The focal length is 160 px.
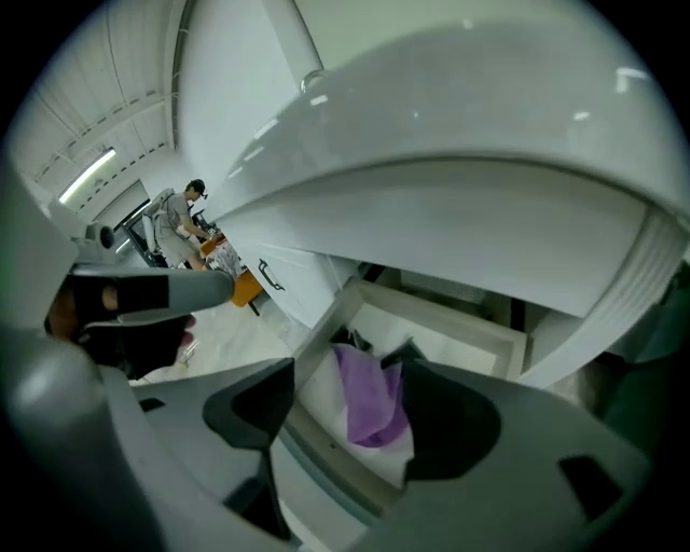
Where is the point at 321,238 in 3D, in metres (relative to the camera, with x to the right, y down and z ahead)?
(-0.030, -0.047, 0.188)

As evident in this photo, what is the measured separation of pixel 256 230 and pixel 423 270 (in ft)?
1.08

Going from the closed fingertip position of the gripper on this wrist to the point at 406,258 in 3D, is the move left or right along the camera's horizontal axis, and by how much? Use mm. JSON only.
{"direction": "right", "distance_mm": 58}

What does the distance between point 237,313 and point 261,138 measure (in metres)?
1.56

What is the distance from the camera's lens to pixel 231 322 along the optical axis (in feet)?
4.00

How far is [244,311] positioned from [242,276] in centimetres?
47.7

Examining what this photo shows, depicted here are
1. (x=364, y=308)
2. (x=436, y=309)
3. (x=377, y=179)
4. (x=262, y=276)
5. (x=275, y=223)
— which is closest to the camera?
(x=377, y=179)

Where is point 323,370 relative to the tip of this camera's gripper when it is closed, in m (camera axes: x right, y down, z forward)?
(-0.030, 0.094, 0.133)

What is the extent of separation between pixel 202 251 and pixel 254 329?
5.436 feet

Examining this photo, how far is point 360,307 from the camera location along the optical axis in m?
0.29

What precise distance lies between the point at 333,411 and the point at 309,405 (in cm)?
4.0

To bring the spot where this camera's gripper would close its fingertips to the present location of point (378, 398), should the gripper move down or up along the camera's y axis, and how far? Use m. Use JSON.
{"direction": "down", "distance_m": 0.078}

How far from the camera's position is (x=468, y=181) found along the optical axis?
65 mm

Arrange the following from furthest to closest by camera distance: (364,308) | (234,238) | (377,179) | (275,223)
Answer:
(234,238)
(364,308)
(275,223)
(377,179)

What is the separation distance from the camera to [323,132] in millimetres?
61

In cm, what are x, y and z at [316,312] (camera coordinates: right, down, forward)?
(-8.4, 9.3, 44.1)

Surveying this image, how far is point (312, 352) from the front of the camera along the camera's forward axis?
0.23 m

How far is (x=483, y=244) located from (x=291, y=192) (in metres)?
0.18

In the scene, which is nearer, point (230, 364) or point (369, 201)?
point (369, 201)

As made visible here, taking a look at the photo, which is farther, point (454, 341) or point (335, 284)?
point (335, 284)

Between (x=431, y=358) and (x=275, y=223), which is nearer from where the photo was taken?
(x=431, y=358)

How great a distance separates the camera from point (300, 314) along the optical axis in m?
0.64

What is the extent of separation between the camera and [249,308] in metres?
1.26

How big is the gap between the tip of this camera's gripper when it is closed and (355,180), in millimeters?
125

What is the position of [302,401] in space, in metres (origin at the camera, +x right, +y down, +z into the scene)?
(-0.069, 0.190, 0.212)

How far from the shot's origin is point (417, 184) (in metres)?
0.08

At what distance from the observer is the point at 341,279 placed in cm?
26.9
